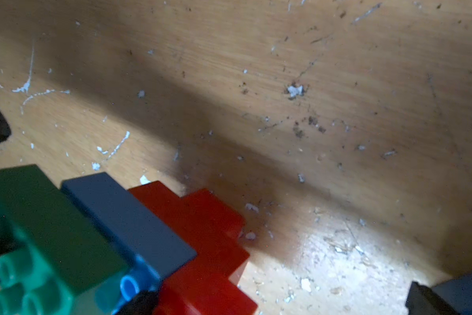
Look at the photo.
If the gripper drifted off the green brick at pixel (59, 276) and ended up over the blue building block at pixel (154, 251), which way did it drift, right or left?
right
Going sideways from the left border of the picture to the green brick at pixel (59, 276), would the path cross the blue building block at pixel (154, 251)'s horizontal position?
no
